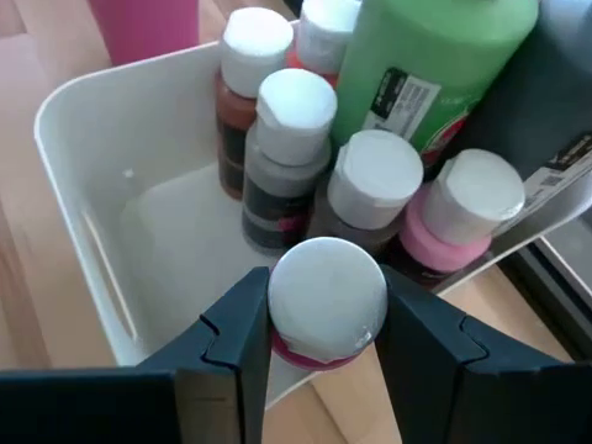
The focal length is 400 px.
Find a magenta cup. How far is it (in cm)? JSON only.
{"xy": [147, 26], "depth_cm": 22.6}
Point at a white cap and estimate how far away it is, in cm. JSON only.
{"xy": [376, 176], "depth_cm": 12.3}
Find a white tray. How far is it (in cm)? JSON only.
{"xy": [125, 122], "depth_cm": 17.8}
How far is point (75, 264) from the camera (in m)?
0.202
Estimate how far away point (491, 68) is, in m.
0.114
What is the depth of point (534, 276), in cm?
21.4
